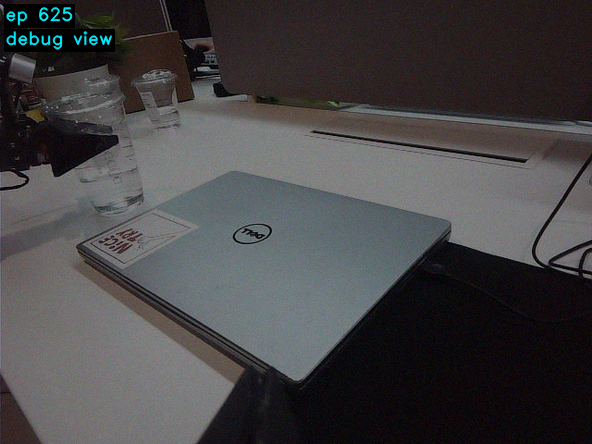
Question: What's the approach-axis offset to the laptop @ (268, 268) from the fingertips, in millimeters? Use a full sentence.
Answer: Counting only the direction the gripper points, the laptop @ (268, 268) is ahead of the jaw tips by 230 mm.

